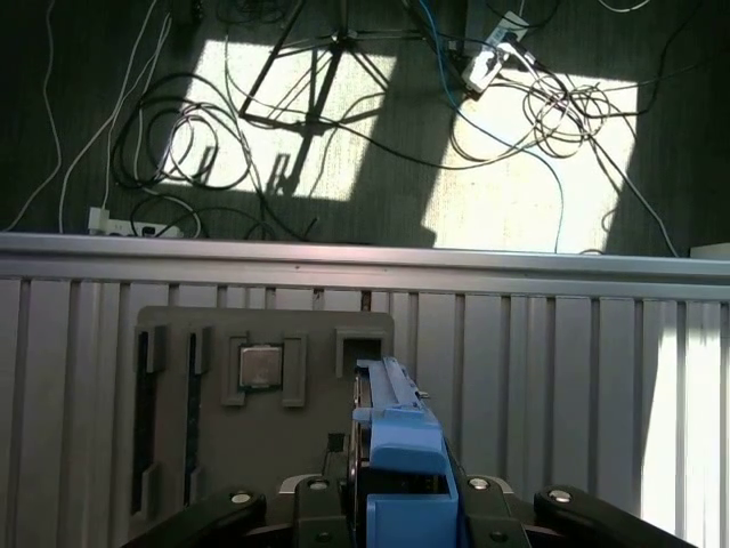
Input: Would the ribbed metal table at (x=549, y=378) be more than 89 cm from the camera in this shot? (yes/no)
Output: no
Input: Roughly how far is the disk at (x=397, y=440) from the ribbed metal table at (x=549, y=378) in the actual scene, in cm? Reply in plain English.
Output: Just about 31.5 cm.
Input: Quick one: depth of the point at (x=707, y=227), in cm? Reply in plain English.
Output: Looks like 128.2 cm.
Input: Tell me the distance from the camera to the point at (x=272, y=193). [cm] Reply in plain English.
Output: 122.3 cm.
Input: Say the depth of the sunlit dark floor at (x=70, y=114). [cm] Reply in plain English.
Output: Around 120.8 cm.
